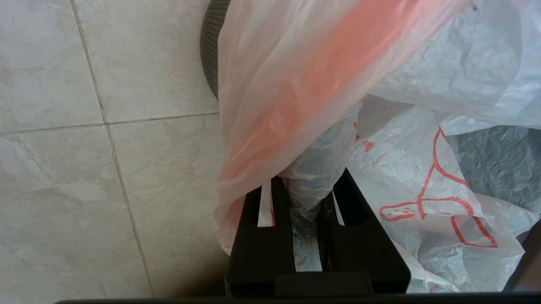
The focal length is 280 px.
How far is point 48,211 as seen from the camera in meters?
0.353

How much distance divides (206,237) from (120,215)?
14.1 centimetres

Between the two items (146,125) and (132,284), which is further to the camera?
(132,284)

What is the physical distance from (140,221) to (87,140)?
5.61 inches

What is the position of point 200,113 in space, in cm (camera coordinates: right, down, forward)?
(-9.3, -5.8, 37.2)

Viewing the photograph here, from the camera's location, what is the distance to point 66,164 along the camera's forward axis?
33.7 cm

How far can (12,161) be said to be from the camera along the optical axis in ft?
1.032

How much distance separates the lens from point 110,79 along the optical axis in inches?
12.44

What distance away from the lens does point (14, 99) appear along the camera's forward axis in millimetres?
291

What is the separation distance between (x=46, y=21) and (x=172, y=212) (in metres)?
0.277

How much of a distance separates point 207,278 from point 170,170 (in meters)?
0.239

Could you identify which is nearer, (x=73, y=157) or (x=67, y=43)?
(x=67, y=43)

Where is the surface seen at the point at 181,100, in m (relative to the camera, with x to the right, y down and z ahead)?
(-0.114, -0.072, 0.355)

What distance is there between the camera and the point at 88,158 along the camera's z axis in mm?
344

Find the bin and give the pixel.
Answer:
(209, 52)

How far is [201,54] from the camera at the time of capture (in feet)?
1.102

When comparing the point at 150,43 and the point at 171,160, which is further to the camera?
the point at 171,160

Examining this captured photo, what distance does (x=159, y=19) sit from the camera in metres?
0.308
